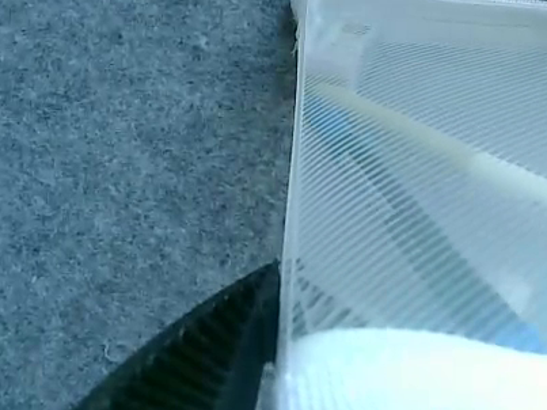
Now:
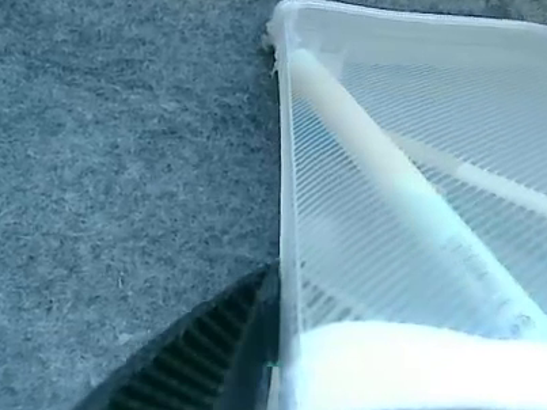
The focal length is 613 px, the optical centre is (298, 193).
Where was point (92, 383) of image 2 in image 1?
hidden
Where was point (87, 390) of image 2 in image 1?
hidden
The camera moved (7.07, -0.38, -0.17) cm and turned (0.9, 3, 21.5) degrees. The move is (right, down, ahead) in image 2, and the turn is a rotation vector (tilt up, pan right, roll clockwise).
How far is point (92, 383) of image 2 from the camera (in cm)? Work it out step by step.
In image 1: hidden, so can't triangulate
Estimated depth ≈ 24.4 cm
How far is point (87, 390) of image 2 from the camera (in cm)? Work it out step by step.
In image 1: hidden, so can't triangulate
Estimated depth ≈ 24.4 cm
